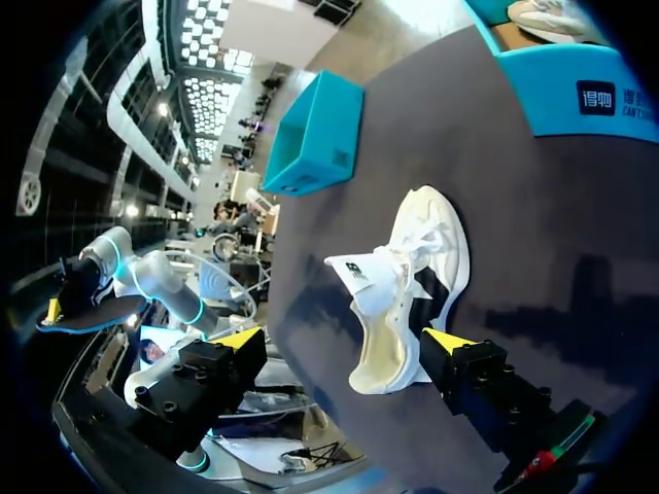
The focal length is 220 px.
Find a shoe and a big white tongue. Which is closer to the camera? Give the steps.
Shoe: at (406, 285), depth ≈ 22.7 cm
Big white tongue: at (367, 275), depth ≈ 20.6 cm
Comparison: 20.6 < 22.7
Closer to the camera: big white tongue
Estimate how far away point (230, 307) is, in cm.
416.3
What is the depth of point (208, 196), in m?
6.070
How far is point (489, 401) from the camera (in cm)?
4.4
